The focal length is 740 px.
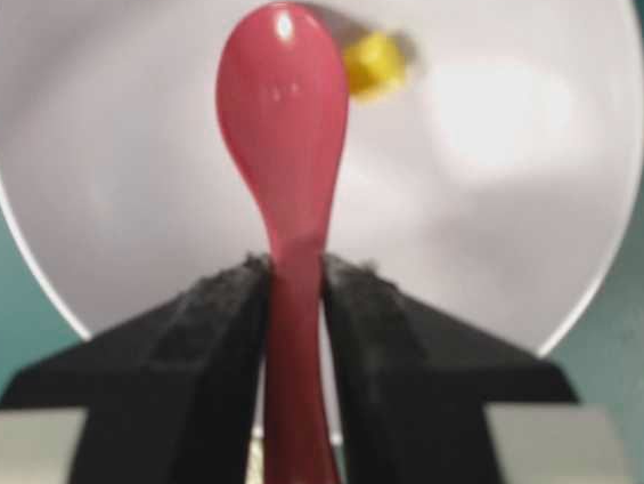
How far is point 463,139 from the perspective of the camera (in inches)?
8.42

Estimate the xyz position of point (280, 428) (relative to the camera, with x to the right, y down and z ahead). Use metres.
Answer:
(-0.008, 0.037, 0.148)

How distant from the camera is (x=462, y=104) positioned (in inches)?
8.33

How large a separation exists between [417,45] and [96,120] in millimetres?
93

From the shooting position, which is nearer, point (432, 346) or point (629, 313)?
point (432, 346)

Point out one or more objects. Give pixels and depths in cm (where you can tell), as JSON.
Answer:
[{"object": "block", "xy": [373, 64], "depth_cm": 20.5}, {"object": "bowl", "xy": [496, 204], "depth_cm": 20.4}, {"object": "spoon", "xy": [282, 91]}]

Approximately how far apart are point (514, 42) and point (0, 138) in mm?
132

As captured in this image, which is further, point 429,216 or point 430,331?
point 429,216

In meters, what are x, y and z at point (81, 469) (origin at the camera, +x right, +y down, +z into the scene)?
(-0.022, 0.021, 0.067)

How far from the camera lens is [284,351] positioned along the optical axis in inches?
6.07

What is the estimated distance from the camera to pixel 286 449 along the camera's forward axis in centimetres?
14.5

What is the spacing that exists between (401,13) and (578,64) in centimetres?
5.6

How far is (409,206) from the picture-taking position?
0.732 ft

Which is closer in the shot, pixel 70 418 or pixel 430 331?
pixel 70 418

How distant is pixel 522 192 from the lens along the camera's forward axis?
19.8 centimetres

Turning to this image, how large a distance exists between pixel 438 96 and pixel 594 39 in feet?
0.185

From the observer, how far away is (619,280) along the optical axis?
0.775ft

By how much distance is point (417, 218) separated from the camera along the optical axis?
22.1cm
